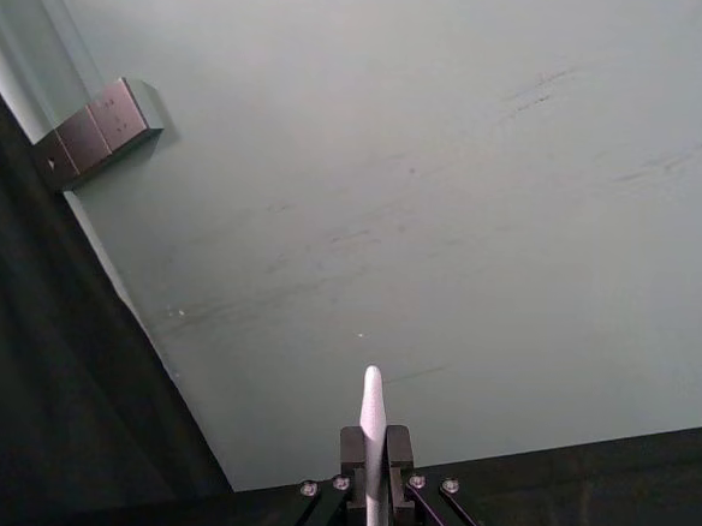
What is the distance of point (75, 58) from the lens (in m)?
0.782

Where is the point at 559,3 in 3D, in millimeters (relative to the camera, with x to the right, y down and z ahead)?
(245, -306, 556)

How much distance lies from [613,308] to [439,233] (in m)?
0.252

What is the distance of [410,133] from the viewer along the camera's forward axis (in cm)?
65.3

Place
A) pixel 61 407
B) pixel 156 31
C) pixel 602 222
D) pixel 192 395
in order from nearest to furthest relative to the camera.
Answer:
pixel 602 222, pixel 156 31, pixel 61 407, pixel 192 395

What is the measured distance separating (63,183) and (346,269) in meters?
0.537

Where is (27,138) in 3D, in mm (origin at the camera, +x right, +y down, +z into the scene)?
(-579, -223, 828)

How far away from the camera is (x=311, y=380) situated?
32.71 inches

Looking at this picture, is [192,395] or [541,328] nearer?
[541,328]

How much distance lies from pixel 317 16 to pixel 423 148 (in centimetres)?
23.1

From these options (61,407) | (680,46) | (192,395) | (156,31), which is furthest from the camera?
(192,395)

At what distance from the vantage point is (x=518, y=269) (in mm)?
664

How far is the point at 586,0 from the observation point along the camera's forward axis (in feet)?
1.798

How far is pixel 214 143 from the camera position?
752 mm

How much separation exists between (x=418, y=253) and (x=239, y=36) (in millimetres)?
412

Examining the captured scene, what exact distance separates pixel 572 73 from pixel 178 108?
0.574 metres

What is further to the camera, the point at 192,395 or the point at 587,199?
the point at 192,395

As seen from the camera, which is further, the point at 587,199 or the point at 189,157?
the point at 189,157

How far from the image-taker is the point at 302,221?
0.745 metres

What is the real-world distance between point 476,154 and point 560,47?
156mm

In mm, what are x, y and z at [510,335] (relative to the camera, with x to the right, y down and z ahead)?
(233, 107, 696)

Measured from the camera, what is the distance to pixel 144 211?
0.838 m

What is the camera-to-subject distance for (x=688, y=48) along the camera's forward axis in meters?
0.533
